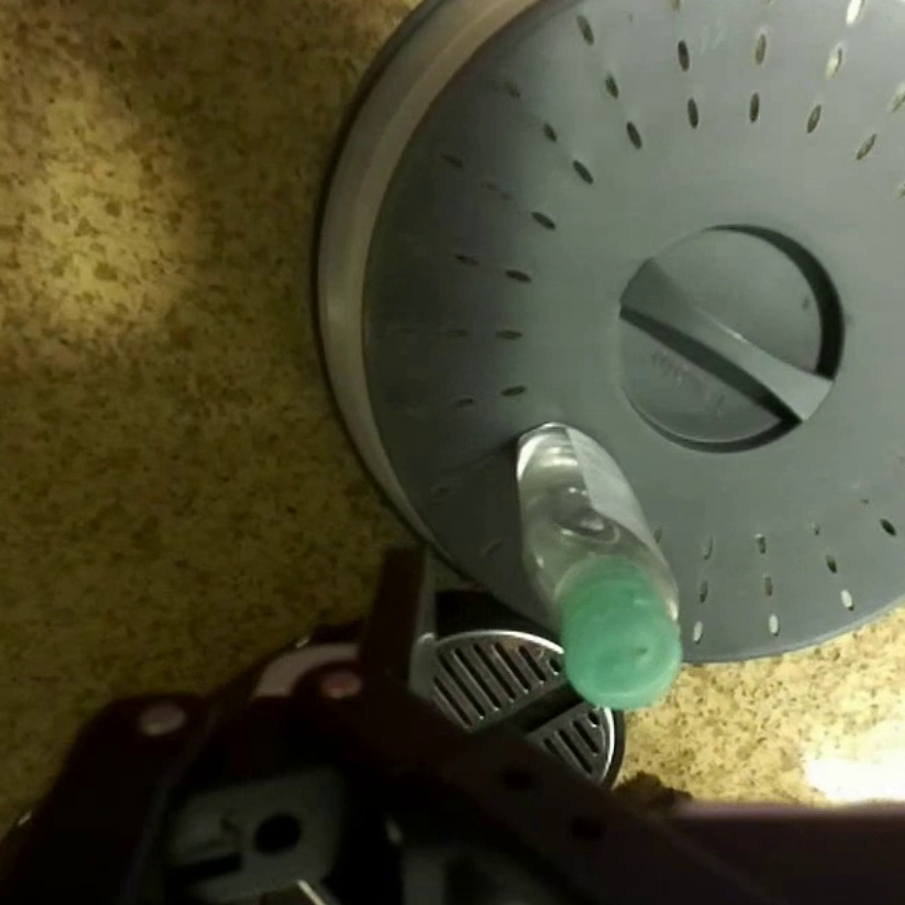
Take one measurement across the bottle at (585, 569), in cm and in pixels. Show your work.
Physical span ~ 2.9 cm
Edge pixels: (532, 588), (656, 544)
Apparent span = sqrt((656 - 532)**2 + (588 - 544)**2) = 132 px
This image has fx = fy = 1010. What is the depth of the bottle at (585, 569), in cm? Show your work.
Depth = focal length * physical span / apparent span = 1010 * 2.9 / 132 = 22.2 cm
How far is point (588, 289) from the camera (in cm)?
28.4
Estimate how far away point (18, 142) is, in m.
0.343
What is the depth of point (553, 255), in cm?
28.1
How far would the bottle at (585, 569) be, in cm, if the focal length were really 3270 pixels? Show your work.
Depth = focal length * physical span / apparent span = 3270 * 2.9 / 132 = 71.8 cm
